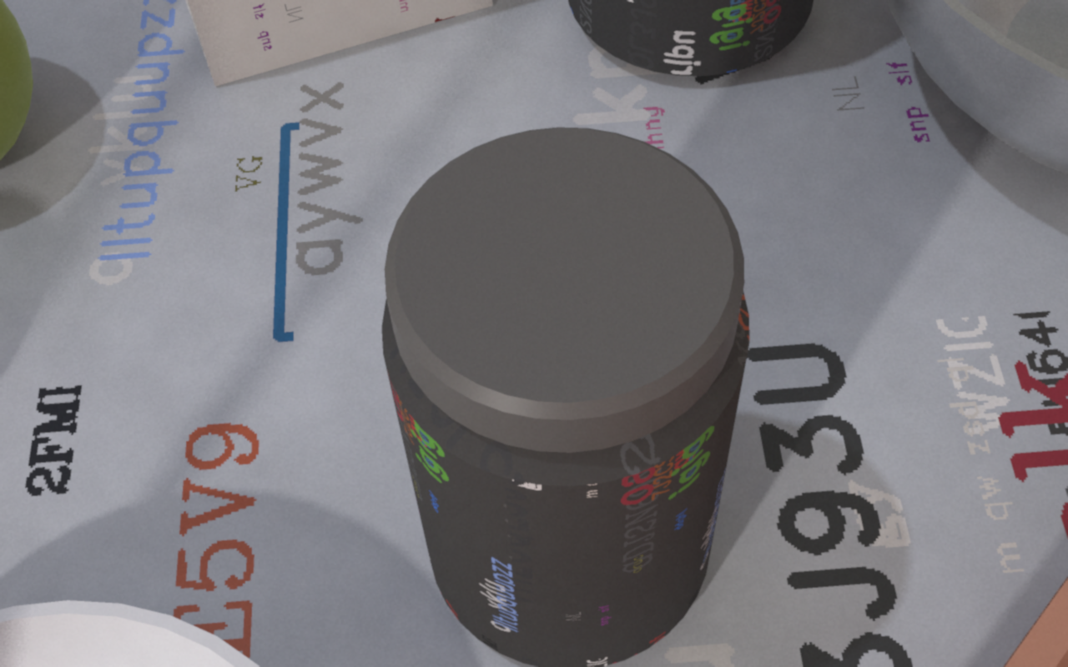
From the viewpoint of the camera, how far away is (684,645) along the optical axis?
0.319m

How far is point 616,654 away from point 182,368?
0.457 feet

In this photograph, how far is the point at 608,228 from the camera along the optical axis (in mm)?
238

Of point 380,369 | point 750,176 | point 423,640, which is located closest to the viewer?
point 423,640

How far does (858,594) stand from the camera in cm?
32.5

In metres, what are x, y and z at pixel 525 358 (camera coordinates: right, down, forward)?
(-0.001, 0.004, 0.225)

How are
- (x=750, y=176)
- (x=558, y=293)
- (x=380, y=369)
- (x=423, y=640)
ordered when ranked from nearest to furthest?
(x=558, y=293)
(x=423, y=640)
(x=380, y=369)
(x=750, y=176)

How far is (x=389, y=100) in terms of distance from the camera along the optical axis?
41.4cm

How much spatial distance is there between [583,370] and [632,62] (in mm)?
207

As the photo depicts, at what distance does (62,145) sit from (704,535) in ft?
0.765

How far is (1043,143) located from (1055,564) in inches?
4.04

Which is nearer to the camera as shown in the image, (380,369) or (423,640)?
(423,640)

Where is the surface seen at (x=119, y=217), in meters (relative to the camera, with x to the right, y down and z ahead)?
(-0.117, -0.033, 0.393)

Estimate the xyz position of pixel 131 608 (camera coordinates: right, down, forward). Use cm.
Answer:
(-8.7, 5.9, 29.8)

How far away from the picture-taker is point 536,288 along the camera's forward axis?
0.232 metres

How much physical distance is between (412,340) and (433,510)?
0.055 metres

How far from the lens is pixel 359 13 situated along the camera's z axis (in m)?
0.416

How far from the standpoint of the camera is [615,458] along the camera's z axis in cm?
23.4

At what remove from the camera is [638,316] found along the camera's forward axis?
22.8cm

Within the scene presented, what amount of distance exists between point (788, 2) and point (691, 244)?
7.27 inches

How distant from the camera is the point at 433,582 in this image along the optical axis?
0.330 meters

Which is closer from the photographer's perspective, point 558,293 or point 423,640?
point 558,293

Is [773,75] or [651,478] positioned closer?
[651,478]
